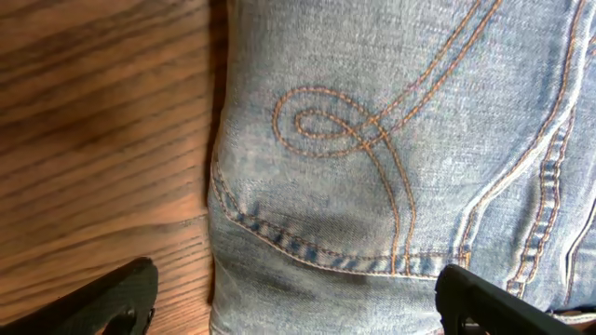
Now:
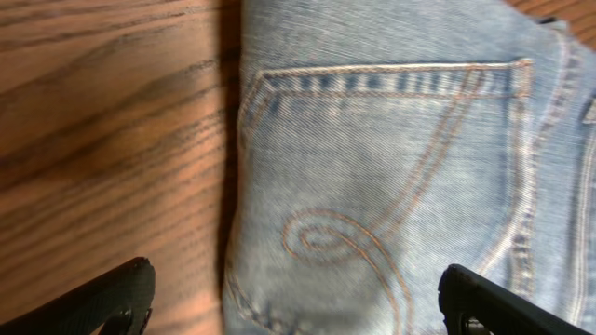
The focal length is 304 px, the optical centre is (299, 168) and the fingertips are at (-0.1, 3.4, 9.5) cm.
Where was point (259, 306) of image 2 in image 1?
[245, 206]
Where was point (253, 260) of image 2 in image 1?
[240, 149]
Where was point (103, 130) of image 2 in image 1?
out of view
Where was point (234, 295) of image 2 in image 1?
[219, 193]
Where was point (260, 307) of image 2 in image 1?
[246, 207]
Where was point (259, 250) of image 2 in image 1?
[246, 136]
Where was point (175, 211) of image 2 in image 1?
[159, 96]
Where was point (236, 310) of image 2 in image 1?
[221, 210]
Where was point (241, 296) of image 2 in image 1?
[226, 193]
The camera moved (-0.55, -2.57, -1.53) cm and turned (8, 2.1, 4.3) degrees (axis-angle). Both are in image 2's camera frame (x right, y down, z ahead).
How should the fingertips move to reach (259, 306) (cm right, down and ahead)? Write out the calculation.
Match in image 1: (245, 206)
Lens distortion: small
With the camera's turn undone = (245, 206) rotated by (-8, -2.1, -4.3) degrees = (236, 255)
Parallax in y = 255 − 306 = -51 px
Pixels from centre = 255 − 168 = 87 px
Depth = (focal length × move down − pixels from centre × move ahead) / parallax = (304 × (-2.57) − 87 × (-1.53)) / (-51) = (-781.28 − (-133.11)) / (-51) = -648.17 / (-51) = 12.7 cm
Right of the camera = (x − centre x) × depth / focal length = (259 − 299) × 12.7 / 304 = -1.7 cm
Down from the camera = (y − centre y) × depth / focal length = (306 − 168) × 12.7 / 304 = 5.8 cm
Offset = (right, down, depth) − fingertips = (-1.7, 5.8, 12.7) − (-0.1, 3.4, 9.5) = (-1.6, 2.4, 3.2) cm
If I closed now, would that point be between the fingertips? no
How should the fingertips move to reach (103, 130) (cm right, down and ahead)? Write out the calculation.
Match in image 1: out of view, so can't triangulate
Depth ≈ 11.4 cm
Right of the camera = (x − centre x) × depth / focal length = (103 − 299) × 11.4 / 304 = -7.4 cm
Down from the camera = (y − centre y) × depth / focal length = (130 − 168) × 11.4 / 304 = -1.4 cm
Offset = (right, down, depth) − fingertips = (-7.4, -1.4, 11.4) − (-0.1, 3.4, 9.5) = (-7.3, -4.8, 1.9) cm
If I closed now, would that point be between the fingertips? no
